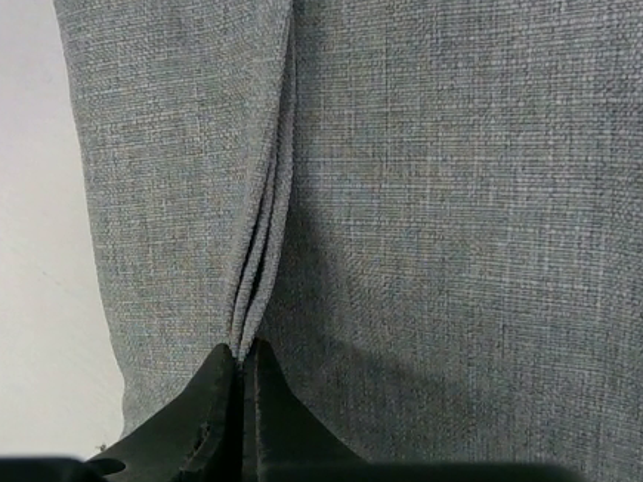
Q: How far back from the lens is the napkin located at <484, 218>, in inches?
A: About 4.8 inches.
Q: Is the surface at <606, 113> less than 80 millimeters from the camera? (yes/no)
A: No.
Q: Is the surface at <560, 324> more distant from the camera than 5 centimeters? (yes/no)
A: Yes.
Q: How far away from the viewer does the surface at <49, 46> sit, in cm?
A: About 17.9 centimeters from the camera.
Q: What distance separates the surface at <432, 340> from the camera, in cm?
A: The camera is 12.8 centimeters from the surface at <432, 340>.
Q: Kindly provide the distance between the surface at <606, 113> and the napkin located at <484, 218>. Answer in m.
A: Roughly 0.028 meters.
